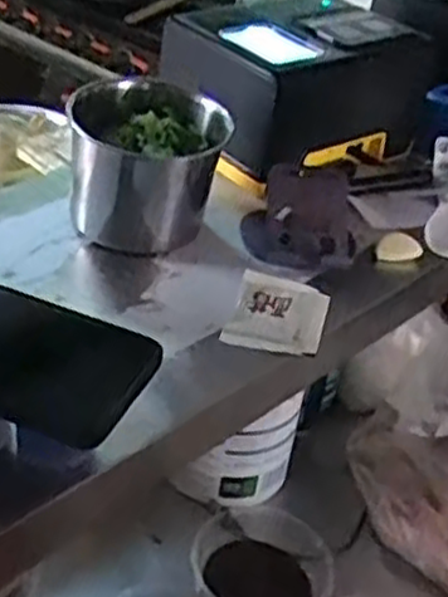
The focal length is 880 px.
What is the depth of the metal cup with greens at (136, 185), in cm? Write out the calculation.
Edges: (147, 78), (147, 255)
True size ≈ 12.9 cm
Size in pixels = 255 - 78 = 177 px
Distance from the camera = focal length * true size / size in pixels = 880 * 12.9 / 177 = 64.1 cm
